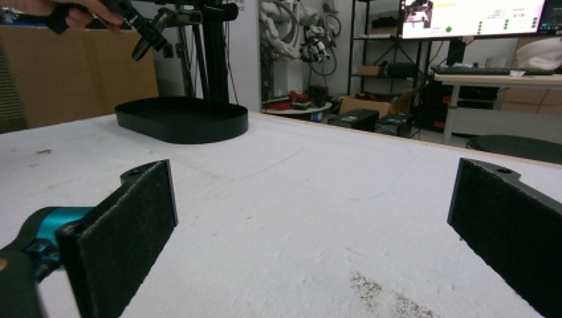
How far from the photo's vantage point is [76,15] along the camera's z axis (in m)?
0.392

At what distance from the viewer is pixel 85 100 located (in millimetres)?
1693

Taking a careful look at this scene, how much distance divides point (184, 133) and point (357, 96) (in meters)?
2.753

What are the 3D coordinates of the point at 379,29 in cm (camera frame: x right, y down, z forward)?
(100.6, -131.0, 291.4)

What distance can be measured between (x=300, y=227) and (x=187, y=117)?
1.400ft

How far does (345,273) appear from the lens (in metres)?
0.179

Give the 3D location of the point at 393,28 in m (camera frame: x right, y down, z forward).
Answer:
(1.101, -1.278, 2.812)

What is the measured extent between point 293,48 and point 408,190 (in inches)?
117.40

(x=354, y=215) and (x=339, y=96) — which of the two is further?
(x=339, y=96)

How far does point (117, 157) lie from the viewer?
381 millimetres

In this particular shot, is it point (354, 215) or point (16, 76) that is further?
point (16, 76)

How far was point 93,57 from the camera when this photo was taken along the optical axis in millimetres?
1635

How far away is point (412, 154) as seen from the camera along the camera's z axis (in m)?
0.368

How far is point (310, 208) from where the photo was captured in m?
0.252

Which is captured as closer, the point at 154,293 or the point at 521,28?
the point at 154,293

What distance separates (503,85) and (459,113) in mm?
491

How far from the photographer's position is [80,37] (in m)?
1.564

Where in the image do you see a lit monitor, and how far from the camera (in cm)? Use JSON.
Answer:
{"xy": [473, 16], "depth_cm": 138.3}
